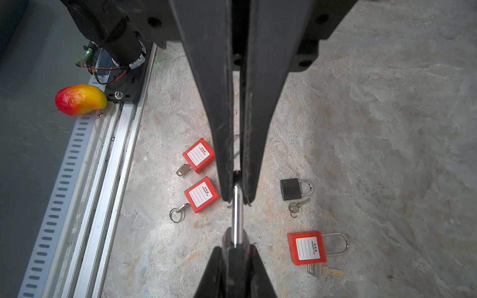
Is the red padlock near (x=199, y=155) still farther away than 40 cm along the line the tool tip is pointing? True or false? False.
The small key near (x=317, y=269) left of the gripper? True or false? False.
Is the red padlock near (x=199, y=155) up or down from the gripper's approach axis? To aim directly at the red padlock near (x=199, y=155), the end effector must shift, in its own frame, down.
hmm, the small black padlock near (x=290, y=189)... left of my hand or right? The lateral correction needed for the small black padlock near (x=290, y=189) is to the right.
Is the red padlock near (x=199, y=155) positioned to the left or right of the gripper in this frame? To line up with the red padlock near (x=199, y=155), the gripper must shift left.
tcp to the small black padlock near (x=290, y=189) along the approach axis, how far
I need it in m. Counting only the direction the gripper points, the small black padlock near (x=290, y=189) is ahead of the jaw tips by 0.160 m.
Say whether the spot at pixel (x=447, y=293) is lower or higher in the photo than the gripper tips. In the photo, the spot at pixel (x=447, y=293) appears lower than the gripper tips.
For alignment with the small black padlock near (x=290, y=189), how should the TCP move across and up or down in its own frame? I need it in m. The alignment correction needed for the small black padlock near (x=290, y=189) in the gripper frame is 0.101 m right and 0.077 m down.
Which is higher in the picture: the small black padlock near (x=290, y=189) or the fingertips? The small black padlock near (x=290, y=189) is higher in the picture.
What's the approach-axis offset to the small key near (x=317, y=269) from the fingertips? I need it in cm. Projected onto the approach axis, the distance from the fingertips to the small key near (x=317, y=269) comes to 9.3 cm.
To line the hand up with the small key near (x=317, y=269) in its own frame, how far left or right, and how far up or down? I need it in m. To center the small key near (x=317, y=269) on the tool axis, the gripper moves 0.134 m right and 0.165 m down.
